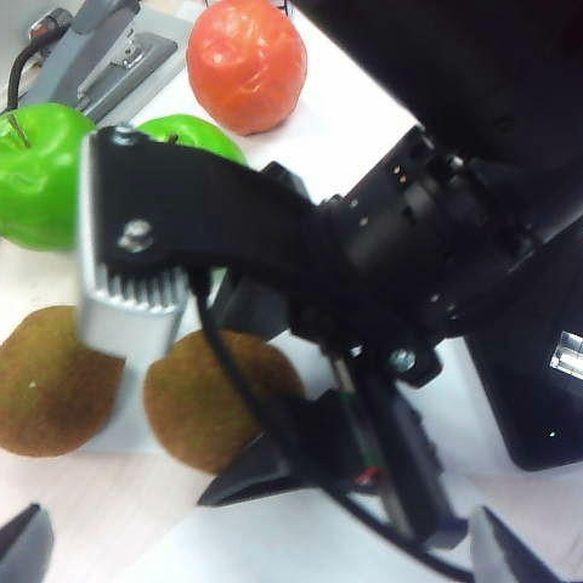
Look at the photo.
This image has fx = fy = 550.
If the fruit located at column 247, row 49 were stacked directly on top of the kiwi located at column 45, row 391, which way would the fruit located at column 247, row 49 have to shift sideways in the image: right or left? Left.
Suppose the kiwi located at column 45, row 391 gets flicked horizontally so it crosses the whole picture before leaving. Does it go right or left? Right.
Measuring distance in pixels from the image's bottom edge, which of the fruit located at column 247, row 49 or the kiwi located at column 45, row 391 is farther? The fruit.
